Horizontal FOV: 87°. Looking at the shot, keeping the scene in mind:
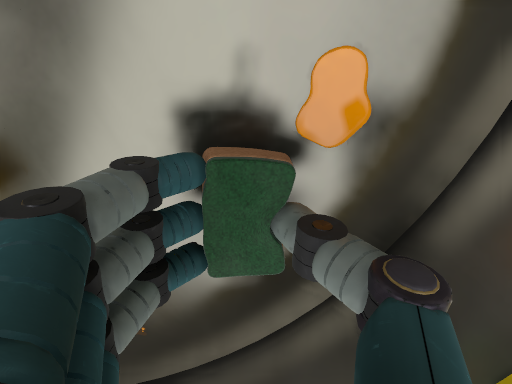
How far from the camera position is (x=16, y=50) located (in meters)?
0.202

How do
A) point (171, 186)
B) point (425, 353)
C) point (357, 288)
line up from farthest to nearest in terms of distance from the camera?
1. point (171, 186)
2. point (357, 288)
3. point (425, 353)

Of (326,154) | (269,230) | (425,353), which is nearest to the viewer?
(425,353)

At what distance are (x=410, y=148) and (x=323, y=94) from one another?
0.322ft

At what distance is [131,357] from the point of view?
353 mm

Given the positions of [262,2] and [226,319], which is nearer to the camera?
[262,2]

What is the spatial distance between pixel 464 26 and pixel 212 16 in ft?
0.629

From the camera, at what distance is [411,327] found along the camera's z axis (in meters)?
0.099

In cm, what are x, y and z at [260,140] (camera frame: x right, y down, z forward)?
(0.4, -4.5, 23.9)

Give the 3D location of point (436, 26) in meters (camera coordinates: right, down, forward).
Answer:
(0.138, -0.126, 0.207)

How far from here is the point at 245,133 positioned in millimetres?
236

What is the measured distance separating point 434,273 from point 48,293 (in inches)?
5.89

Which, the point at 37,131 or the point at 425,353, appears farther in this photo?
the point at 37,131

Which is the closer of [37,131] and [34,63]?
[34,63]

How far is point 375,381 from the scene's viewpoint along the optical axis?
8.7 centimetres

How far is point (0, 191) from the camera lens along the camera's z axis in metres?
0.248

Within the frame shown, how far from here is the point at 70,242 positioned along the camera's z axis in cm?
8.9

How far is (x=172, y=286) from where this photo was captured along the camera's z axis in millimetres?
188

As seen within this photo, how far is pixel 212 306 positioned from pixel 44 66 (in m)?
0.280

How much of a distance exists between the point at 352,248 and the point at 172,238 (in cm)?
10.9

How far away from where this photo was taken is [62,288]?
7.3cm

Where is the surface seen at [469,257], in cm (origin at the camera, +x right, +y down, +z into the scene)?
(18.0, 5.5, 22.9)

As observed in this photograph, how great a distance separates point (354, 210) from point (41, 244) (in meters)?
0.252
